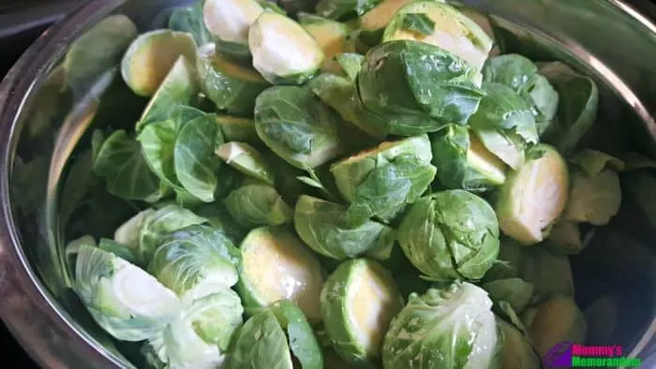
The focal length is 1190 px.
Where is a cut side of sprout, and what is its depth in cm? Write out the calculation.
Pixel: (534, 196)
Edge pixels: (515, 240), (555, 149)
Apparent size = √((555 − 515)² + (240 − 149)²) = 99 px
Actual size ≈ 3.5 cm
Depth = focal length × actual size ÷ apparent size = 1190 × 3.5 ÷ 99 = 42.1 cm
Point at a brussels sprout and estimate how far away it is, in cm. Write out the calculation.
Pixel: (417, 87)
Edge pixels: (360, 73), (480, 101)
Apparent size = √((480 − 360)² + (101 − 73)²) = 123 px
Actual size ≈ 3.9 cm
Depth = focal length × actual size ÷ apparent size = 1190 × 3.9 ÷ 123 = 37.7 cm
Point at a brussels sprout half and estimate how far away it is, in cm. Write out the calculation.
Pixel: (359, 309)
Edge pixels: (353, 362), (365, 259)
Apparent size = √((365 − 353)² + (362 − 259)²) = 104 px
Actual size ≈ 3.4 cm
Depth = focal length × actual size ÷ apparent size = 1190 × 3.4 ÷ 104 = 38.9 cm
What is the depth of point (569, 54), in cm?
46.0
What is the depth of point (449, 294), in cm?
38.1
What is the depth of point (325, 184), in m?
0.408
